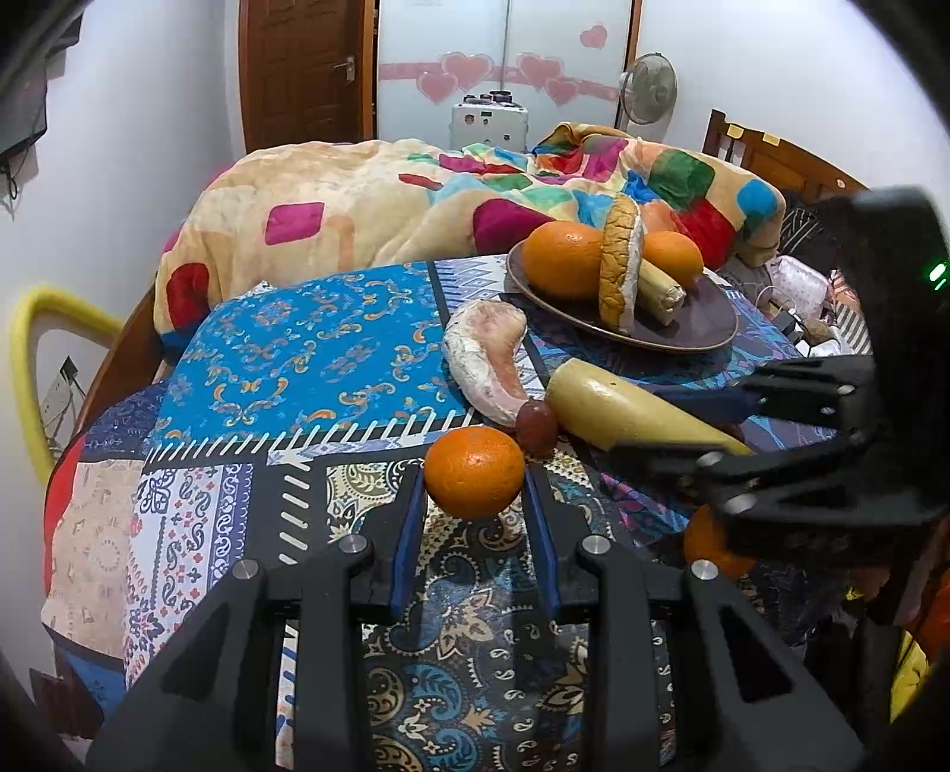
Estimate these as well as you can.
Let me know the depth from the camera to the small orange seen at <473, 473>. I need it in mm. 106 mm
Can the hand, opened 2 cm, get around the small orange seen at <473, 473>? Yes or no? No
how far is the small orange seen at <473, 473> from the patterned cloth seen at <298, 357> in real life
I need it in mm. 163 mm
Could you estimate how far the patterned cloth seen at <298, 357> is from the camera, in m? 0.215 m
